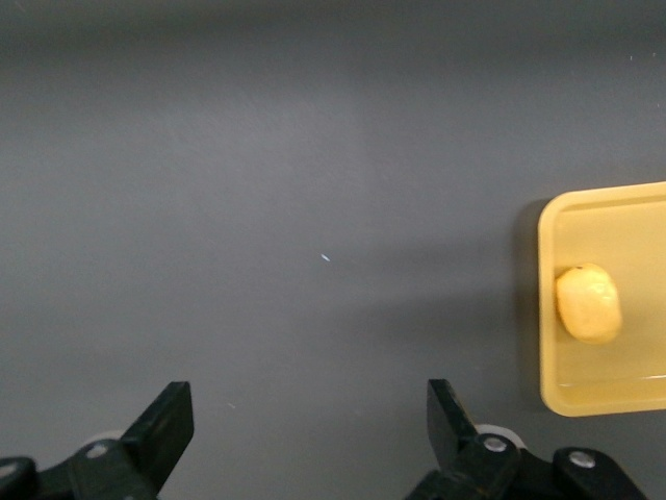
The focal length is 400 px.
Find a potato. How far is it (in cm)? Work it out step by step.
Position in the image: (586, 291)
Endpoints: (581, 265), (595, 343)
Size in pixels = √((595 − 581)² + (343 − 265)²) = 79 px
Actual size ≈ 8.6 cm
Depth = focal length × actual size ÷ size in pixels = 400 × 8.6 ÷ 79 = 43.5 cm
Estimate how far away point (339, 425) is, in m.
0.509
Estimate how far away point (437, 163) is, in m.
0.451
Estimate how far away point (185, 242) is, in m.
0.474
